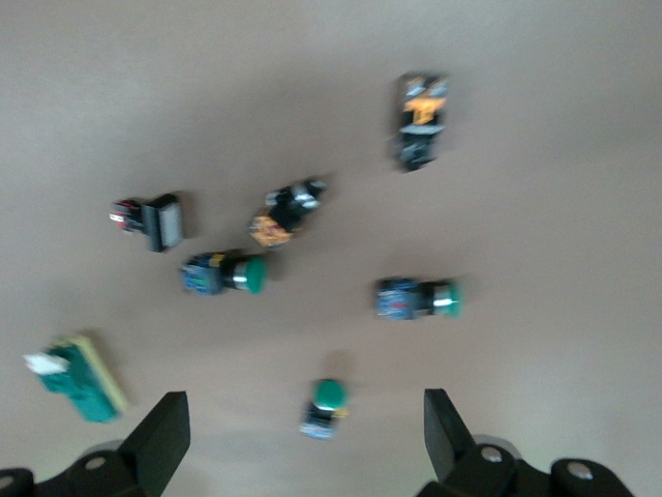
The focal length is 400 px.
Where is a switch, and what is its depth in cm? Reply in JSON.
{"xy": [77, 377], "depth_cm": 47.4}
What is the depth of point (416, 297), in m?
0.395
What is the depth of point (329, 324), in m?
0.451
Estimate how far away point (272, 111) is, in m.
0.349
